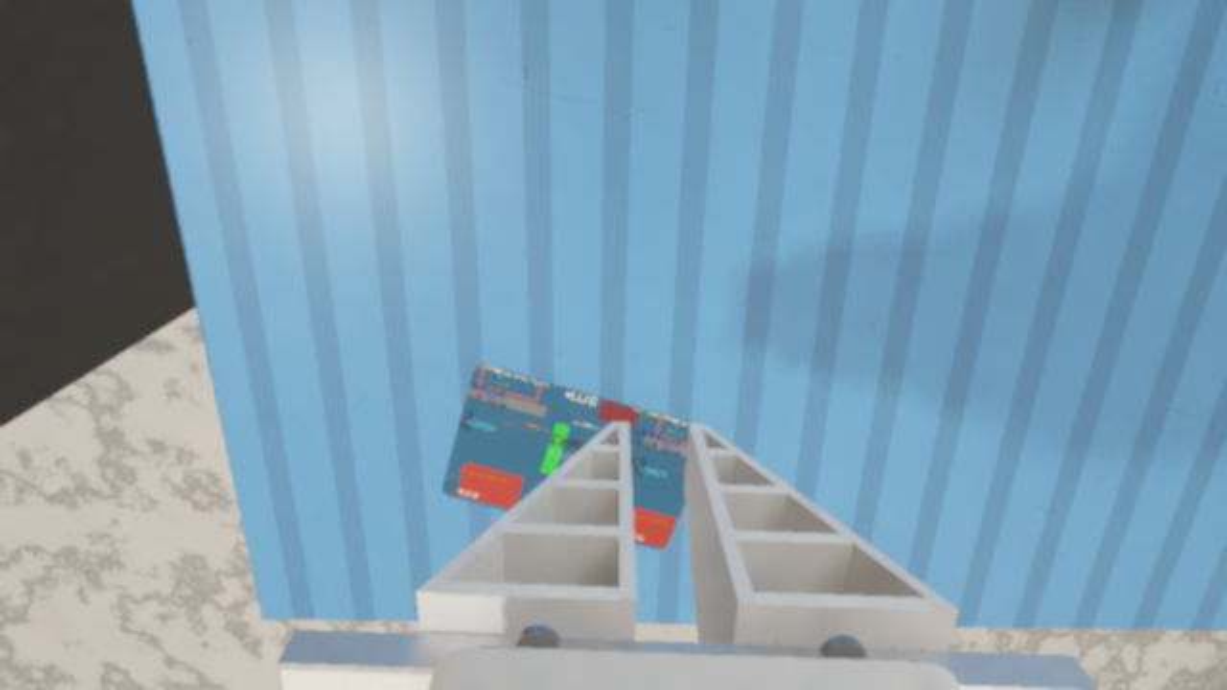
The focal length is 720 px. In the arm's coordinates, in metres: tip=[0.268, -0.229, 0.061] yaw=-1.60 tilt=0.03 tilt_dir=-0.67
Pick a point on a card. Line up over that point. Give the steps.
Card: pixel (545, 432)
Where the gripper would land: (638, 302)
Offset right in the picture ≈ -0.031 m
Offset up in the picture ≈ -0.048 m
Picture right, in the arm's axes = (cos(yaw), sin(yaw)) = (cos(-1.60), sin(-1.60)) = (-0.029, -1.000)
Picture up, in the arm's axes = (-sin(yaw), cos(yaw)) = (1.000, -0.029)
Move = offset right * picture right + offset up * picture up = -0.031 * (-0.029, -1.000) + (-0.048) * (1.000, -0.029) = (-0.047, 0.032) m
Goal = tip + move = (0.268, -0.229) + (-0.047, 0.032) = (0.221, -0.197) m
Distance to move = sqrt((-0.047)^2 + 0.032^2) = 0.057 m
Lined up before the move (within 0.02 m)? 0.057 >= 0.02, so no
